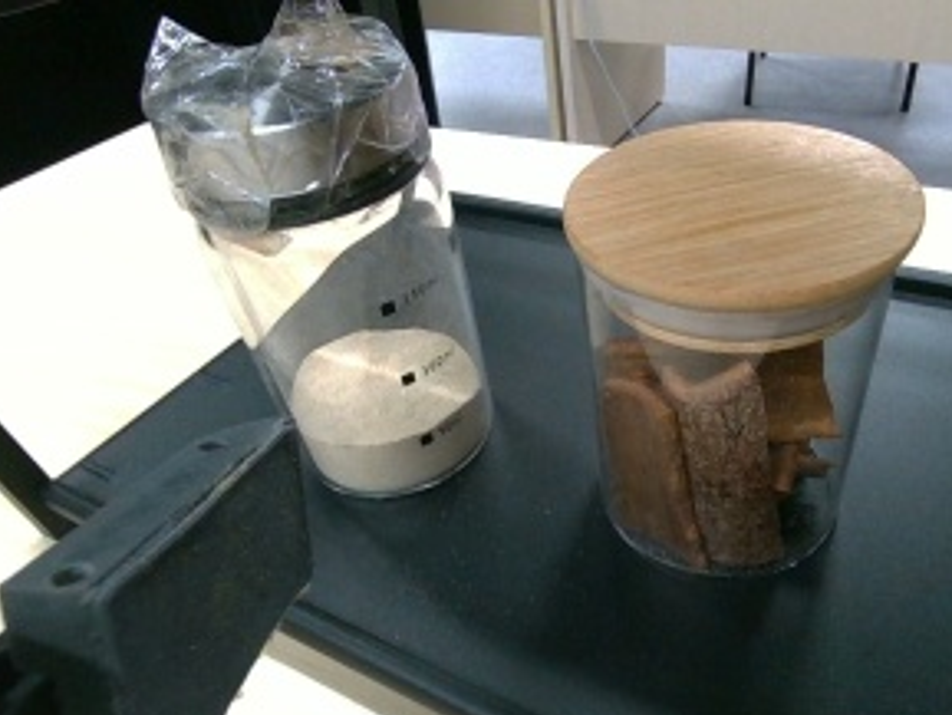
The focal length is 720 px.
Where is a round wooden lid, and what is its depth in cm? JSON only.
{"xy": [736, 215], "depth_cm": 13.2}
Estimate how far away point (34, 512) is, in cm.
20.7
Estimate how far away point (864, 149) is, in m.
0.147
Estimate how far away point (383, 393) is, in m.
0.178
